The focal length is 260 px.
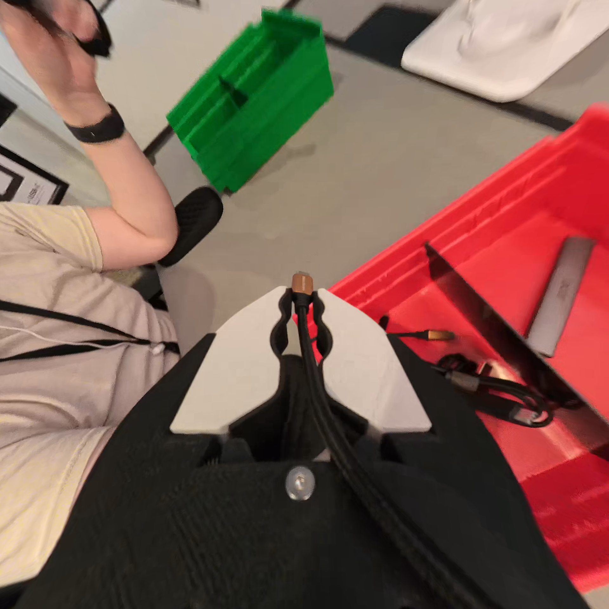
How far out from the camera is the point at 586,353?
0.218m

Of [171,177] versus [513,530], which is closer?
[513,530]

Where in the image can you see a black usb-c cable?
[308, 346]

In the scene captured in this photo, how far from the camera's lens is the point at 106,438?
0.247 m

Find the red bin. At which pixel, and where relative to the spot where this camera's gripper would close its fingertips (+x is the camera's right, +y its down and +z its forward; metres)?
(461, 230), offset (0.147, -0.061, 0.091)

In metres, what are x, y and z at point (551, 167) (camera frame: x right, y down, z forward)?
(0.212, -0.118, 0.220)

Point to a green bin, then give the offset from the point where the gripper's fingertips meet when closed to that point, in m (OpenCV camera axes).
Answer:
(257, 99), offset (-0.074, -0.320, 0.261)

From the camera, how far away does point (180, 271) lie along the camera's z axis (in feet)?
1.661

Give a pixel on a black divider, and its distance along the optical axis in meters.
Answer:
(487, 310), 0.198 meters

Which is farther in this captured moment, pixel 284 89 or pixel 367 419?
pixel 284 89

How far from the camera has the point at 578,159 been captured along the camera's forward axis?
0.211 metres

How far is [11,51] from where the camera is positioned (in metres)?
1.768

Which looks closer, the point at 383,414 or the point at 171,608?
the point at 171,608

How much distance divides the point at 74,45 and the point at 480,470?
0.471 meters

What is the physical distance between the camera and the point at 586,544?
135mm

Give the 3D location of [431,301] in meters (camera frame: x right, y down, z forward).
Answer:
(0.142, -0.003, 0.285)

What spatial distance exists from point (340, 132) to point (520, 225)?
31.7 centimetres

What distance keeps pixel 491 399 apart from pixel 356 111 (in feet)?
1.549

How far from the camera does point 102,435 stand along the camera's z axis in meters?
0.249

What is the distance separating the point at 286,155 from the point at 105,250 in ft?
1.170

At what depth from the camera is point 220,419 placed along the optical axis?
6.6 centimetres
